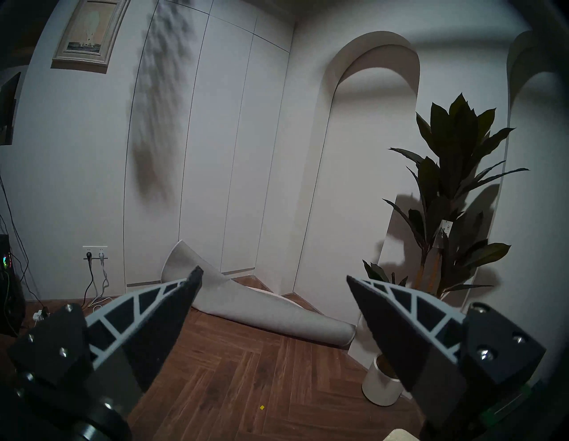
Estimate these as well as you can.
Question: farther from camera: pixel (318, 101) or pixel (150, 81)? Tell me briefly.
Answer: For pixel (318, 101) versus pixel (150, 81), the deeper object is pixel (318, 101).

Question: From where the camera sits, does pixel (252, 34) lie nearer than pixel (127, 47)? True or false?
Answer: false

Question: Give the depth of pixel (333, 175) relative to the camera. Tell me briefly.
Answer: The camera is separated from pixel (333, 175) by 1.76 metres.

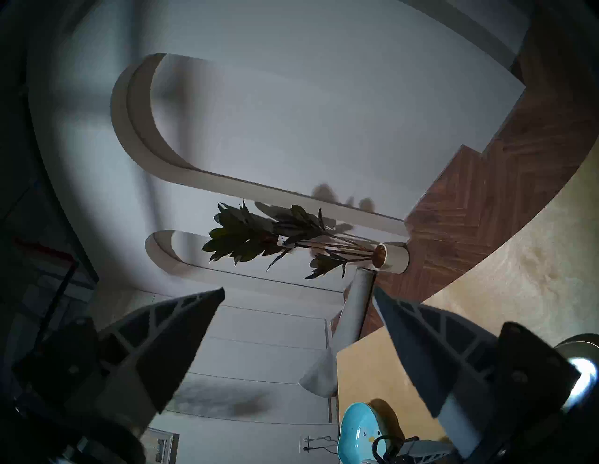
Question: farther from camera: pixel (234, 217) or pixel (390, 81)? Tell me briefly.
Answer: For pixel (234, 217) versus pixel (390, 81), the deeper object is pixel (234, 217).

Question: From where the camera sits, does pixel (317, 68) lie nearer than pixel (360, 146)? True or false?
Answer: true

Question: Give the depth of pixel (127, 328) relative to the camera. Tell me briefly.
Answer: The camera is separated from pixel (127, 328) by 0.07 metres.

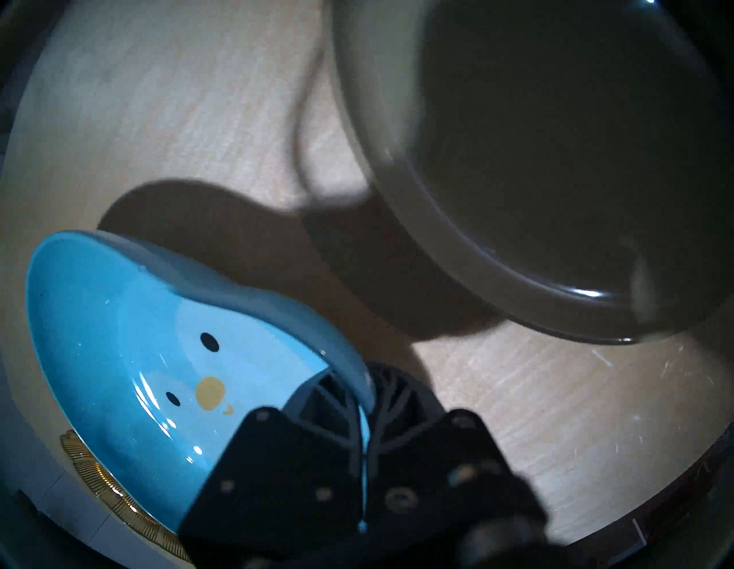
Question: From where the camera sits, does pixel (629, 267) lie nearer than pixel (552, 390)? True or false?
Answer: true

Question: Give the depth of pixel (564, 289) relative to the camera. Tell me briefly.
Answer: The camera is separated from pixel (564, 289) by 0.10 metres.

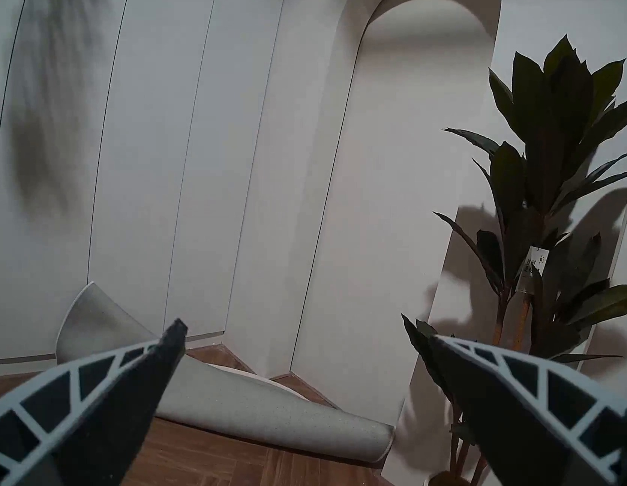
Question: From where the camera sits, does pixel (341, 43) lie nearer than pixel (243, 402)? True or false?
Answer: false

Question: Give the depth of pixel (339, 84) relative to the camera. Tell me briefly.
Answer: The camera is separated from pixel (339, 84) by 1.77 metres.

